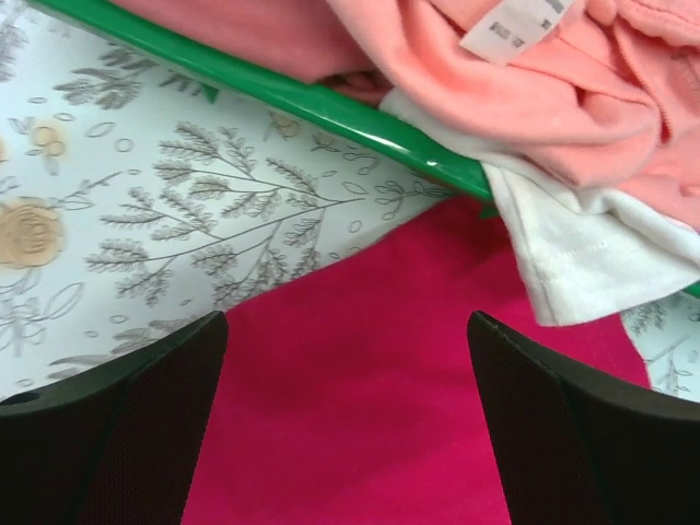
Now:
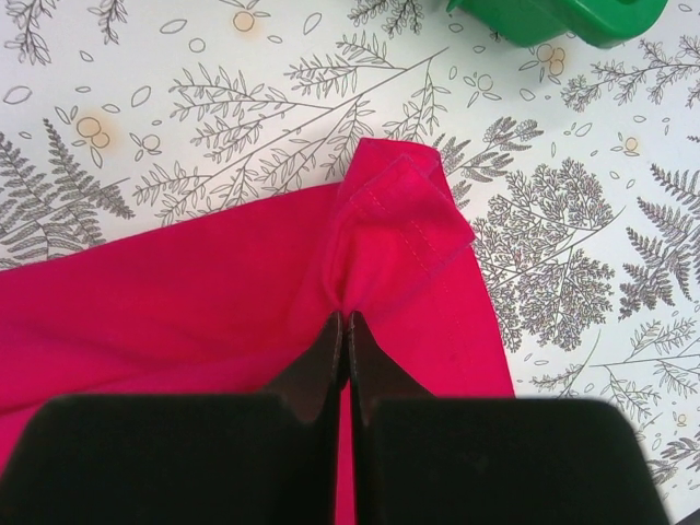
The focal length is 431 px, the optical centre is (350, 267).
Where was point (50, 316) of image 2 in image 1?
out of view
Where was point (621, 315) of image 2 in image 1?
out of view
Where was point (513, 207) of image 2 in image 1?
out of view
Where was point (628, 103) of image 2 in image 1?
out of view
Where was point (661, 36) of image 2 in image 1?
out of view
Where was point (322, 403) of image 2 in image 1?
on the gripper
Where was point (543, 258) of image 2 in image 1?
out of view
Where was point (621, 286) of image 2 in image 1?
out of view
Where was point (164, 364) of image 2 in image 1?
out of view
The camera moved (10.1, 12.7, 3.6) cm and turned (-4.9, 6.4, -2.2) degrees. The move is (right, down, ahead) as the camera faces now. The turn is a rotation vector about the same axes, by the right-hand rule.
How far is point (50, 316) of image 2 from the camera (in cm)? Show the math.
In image 1: out of view, so can't triangulate
Depth by eye ~ 17.4 cm
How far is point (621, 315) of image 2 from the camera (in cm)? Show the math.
In image 1: out of view, so can't triangulate
Depth by eye ~ 25.0 cm
